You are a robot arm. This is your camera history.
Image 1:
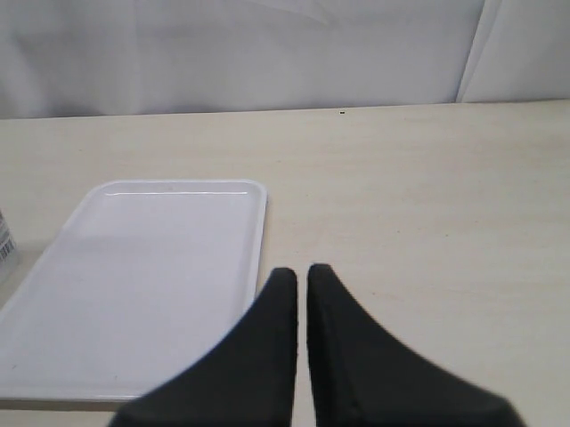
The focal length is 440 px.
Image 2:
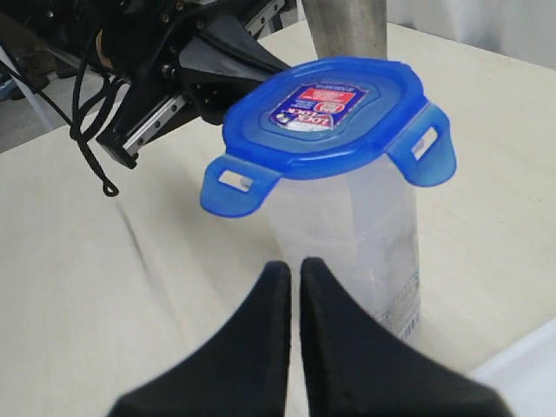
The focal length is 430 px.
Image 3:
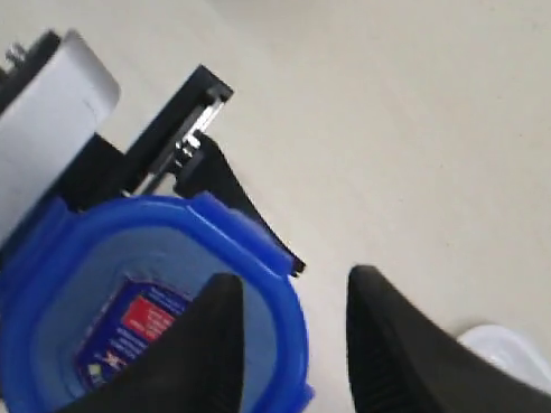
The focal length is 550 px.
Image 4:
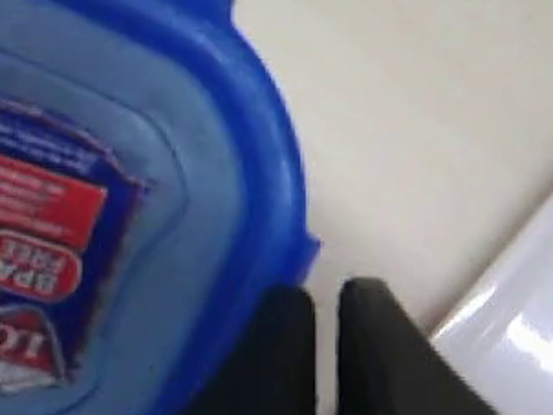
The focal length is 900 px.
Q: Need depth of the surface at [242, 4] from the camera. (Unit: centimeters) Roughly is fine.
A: 32
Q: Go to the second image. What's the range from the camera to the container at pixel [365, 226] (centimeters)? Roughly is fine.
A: 18
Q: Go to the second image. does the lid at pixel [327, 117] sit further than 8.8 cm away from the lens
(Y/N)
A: Y.
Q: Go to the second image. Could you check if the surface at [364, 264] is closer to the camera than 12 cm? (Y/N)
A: N.
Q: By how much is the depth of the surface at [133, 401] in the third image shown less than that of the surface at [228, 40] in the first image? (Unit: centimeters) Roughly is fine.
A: 55
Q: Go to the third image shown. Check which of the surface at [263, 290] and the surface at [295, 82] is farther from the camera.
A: surface at [295, 82]
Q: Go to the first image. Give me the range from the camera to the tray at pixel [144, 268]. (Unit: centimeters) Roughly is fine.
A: 40
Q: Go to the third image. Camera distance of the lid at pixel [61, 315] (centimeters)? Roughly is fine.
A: 17
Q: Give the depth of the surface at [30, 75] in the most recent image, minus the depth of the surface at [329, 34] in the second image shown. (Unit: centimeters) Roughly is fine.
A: -30
